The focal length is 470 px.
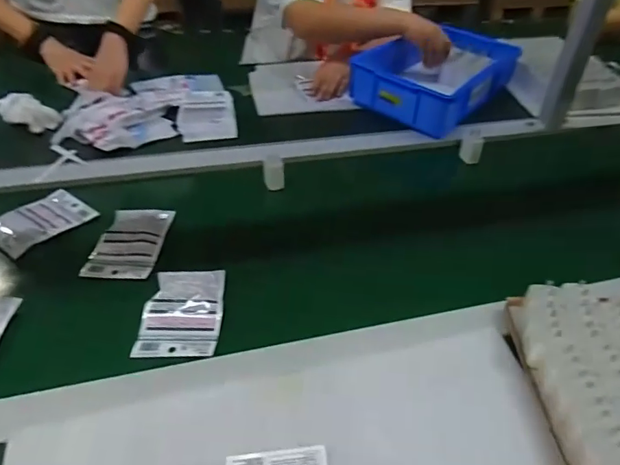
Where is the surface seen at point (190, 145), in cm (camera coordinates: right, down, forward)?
(-22.3, -16.4, 90.3)

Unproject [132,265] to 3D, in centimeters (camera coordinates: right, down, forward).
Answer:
(-24.5, 4.6, 67.2)

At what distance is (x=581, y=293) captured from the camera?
53.8 cm

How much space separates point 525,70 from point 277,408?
0.960 m

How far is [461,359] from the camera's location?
53.5 cm

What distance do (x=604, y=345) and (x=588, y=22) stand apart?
0.629 meters

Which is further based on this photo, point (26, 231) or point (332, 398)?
point (26, 231)

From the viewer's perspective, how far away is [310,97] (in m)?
1.033

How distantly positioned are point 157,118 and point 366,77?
423 millimetres

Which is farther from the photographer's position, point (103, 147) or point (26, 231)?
point (103, 147)

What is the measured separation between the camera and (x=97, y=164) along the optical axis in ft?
2.814

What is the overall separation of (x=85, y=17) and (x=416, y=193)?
3.231 ft

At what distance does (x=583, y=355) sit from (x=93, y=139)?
827 millimetres

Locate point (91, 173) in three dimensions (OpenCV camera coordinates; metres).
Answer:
(-0.377, -0.102, 0.846)

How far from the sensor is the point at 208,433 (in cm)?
48.4

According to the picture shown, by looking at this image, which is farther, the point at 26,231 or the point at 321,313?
the point at 321,313

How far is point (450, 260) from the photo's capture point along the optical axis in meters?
0.803

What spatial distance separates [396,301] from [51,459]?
56.2cm

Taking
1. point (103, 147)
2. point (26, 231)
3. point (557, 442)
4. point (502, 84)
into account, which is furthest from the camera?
point (502, 84)

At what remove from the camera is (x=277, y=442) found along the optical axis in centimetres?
47.9

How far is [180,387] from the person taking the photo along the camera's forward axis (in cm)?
50.7

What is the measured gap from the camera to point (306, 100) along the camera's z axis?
40.02 inches

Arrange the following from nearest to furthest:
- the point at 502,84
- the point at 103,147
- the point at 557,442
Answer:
the point at 557,442 → the point at 103,147 → the point at 502,84
